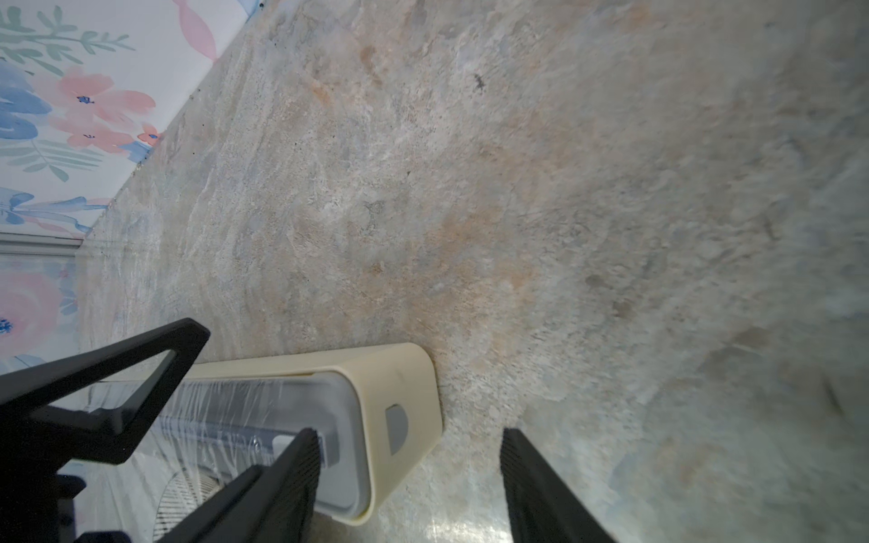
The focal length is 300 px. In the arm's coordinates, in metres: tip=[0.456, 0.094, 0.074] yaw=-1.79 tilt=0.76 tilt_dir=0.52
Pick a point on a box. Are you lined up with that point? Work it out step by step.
Box: pixel (395, 385)
Where the gripper would land if lowered straight down: (485, 394)
Gap right in the picture ≈ -0.024 m
Gap up in the picture ≈ 0.009 m
Picture right, in the arm's axes = (cos(yaw), sin(yaw)) = (cos(-1.79), sin(-1.79)) = (-0.217, -0.976)
Picture up, in the arm's axes = (-sin(yaw), cos(yaw)) = (0.976, -0.217)
Move = gap right · picture right + gap up · picture up = -0.024 · (-0.217, -0.976) + 0.009 · (0.976, -0.217) = (0.014, 0.021) m
Goal = tip + move = (0.456, 0.094) + (0.014, 0.021) = (0.470, 0.115) m
Length of the move = √(0.014² + 0.021²) = 0.025 m
Lined up (within 0.02 m)? 0.025 ≥ 0.02, so no
